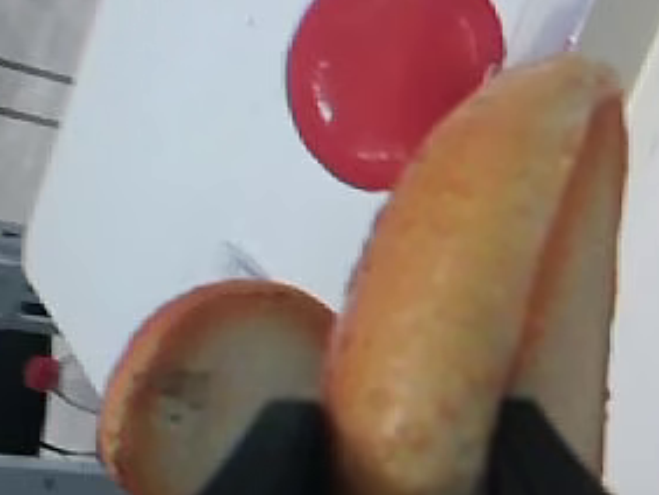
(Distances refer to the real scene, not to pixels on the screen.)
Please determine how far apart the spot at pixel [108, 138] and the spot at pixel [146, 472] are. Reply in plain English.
Best guess: 35.2cm.

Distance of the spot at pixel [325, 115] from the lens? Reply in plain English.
37.0cm from the camera.

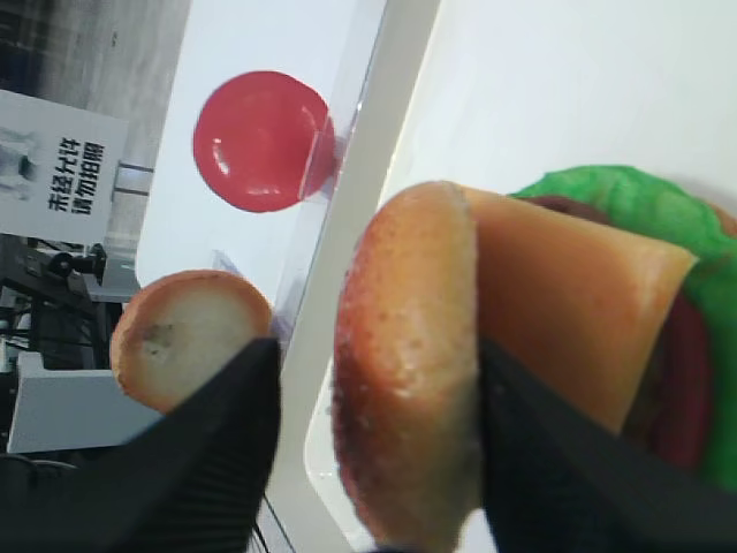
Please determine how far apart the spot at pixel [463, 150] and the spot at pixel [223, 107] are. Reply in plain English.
Best guess: 13.3cm.

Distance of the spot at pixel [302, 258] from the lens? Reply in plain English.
31.9cm from the camera.

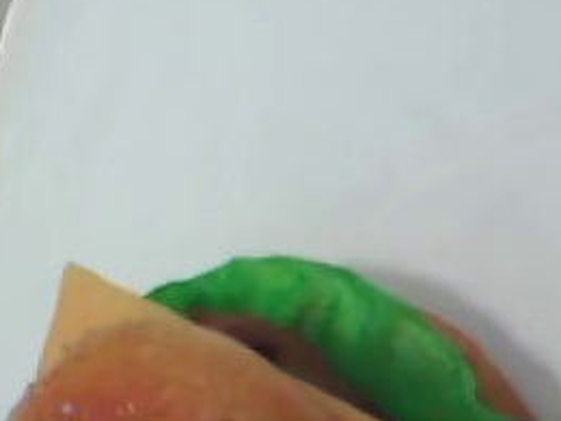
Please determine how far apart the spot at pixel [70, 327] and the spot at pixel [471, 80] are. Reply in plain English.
Best guess: 9.5cm.

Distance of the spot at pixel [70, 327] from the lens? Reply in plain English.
20.9cm from the camera.

